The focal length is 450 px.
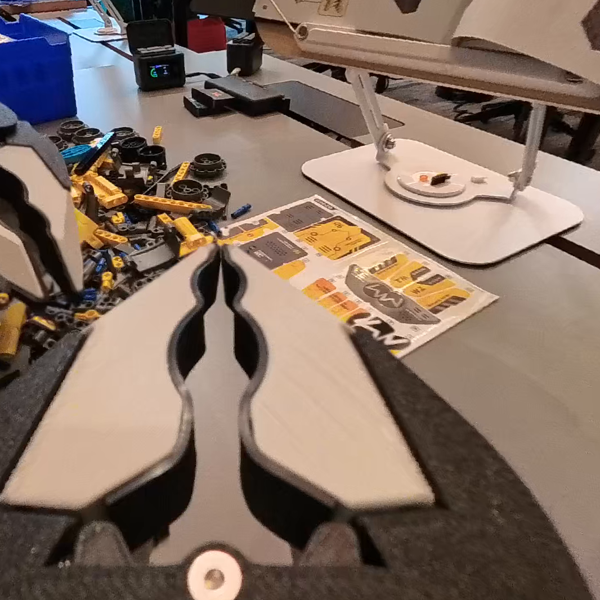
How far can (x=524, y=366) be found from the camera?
29.7 cm

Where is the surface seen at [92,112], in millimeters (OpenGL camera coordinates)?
(-302, 270, -604)

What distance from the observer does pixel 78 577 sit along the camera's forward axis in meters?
0.05

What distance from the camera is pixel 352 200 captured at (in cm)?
43.8

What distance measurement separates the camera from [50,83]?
0.54m

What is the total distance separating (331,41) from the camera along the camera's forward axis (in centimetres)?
34.6

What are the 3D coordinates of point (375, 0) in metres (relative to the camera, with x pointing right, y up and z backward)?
(0.049, 0.213, -0.331)

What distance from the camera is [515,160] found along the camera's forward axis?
1.771 feet

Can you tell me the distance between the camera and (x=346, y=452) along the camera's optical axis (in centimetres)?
7.4

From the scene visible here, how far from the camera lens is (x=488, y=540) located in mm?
66

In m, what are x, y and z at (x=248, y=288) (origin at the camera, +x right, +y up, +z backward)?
(-0.014, 0.003, -0.112)

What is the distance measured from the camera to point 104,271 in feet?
1.07
